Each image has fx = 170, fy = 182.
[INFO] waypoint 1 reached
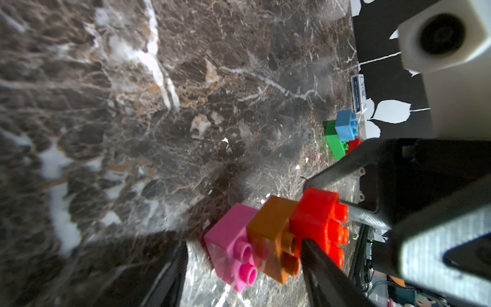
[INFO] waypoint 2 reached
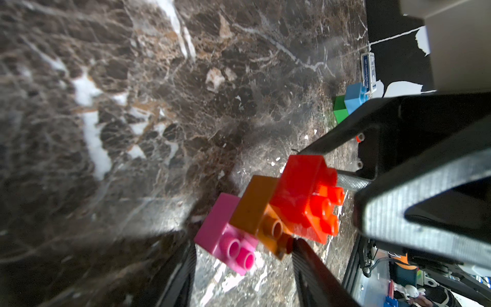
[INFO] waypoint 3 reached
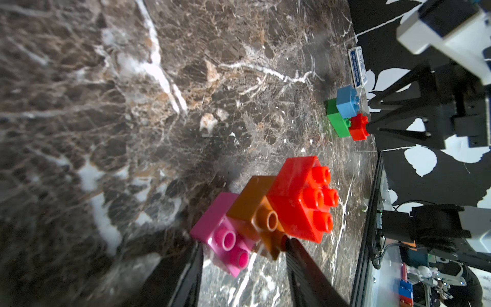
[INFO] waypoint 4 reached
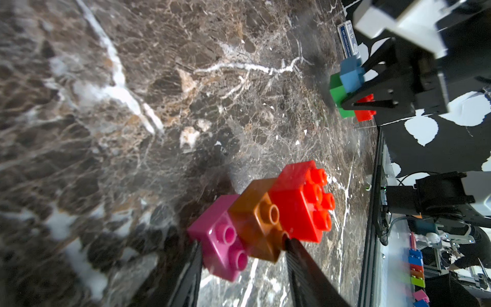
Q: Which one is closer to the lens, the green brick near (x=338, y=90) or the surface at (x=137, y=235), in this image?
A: the surface at (x=137, y=235)
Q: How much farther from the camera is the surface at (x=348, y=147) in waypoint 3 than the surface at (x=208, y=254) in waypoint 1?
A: 24.5 centimeters
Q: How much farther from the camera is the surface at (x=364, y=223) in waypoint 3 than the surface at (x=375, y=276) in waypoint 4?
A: 5.1 centimeters
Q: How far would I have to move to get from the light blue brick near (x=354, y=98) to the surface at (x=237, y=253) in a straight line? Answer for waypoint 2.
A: approx. 25.8 centimeters
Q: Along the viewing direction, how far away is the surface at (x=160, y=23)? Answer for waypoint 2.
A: approx. 8.9 centimeters
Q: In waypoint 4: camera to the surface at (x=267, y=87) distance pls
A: approx. 17.9 centimeters
